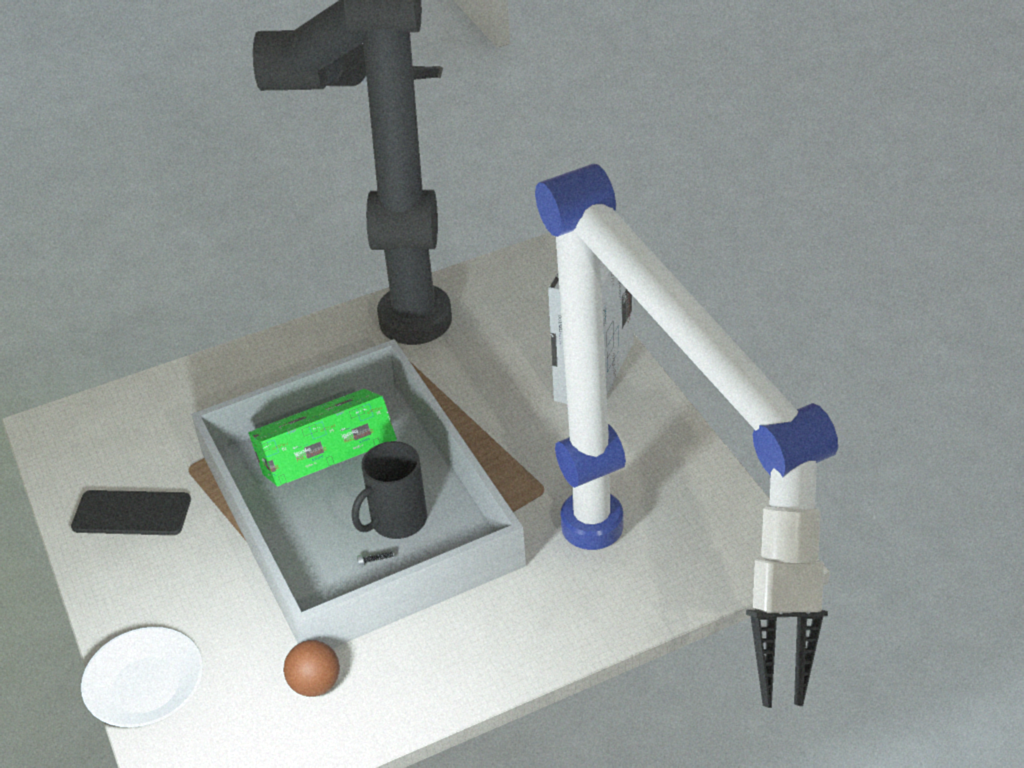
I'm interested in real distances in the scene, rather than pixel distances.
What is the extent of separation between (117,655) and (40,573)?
106.8cm

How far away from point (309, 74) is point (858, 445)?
1.38 metres

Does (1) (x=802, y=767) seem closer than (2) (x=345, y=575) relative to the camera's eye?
No

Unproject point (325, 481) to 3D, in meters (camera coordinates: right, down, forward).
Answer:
(-0.251, 0.131, 2.103)

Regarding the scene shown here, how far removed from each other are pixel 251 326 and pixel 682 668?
1262 mm

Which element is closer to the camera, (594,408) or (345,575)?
(594,408)

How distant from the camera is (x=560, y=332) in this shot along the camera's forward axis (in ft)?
6.89

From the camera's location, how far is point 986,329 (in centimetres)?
323.3

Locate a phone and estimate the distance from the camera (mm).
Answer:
(131, 512), 2076 mm

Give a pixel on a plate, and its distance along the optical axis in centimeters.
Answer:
(141, 677), 188.6 centimeters

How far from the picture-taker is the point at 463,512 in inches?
80.67

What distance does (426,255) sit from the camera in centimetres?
223.1

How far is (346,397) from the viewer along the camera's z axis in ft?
6.99

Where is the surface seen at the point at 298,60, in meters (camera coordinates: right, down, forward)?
(-0.294, -0.446, 2.153)

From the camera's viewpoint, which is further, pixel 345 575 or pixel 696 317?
pixel 345 575

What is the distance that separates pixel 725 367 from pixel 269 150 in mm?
2418

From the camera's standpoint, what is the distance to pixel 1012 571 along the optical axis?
2.77 metres

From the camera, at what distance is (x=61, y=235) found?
363.7 centimetres

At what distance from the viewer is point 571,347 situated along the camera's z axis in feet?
5.87
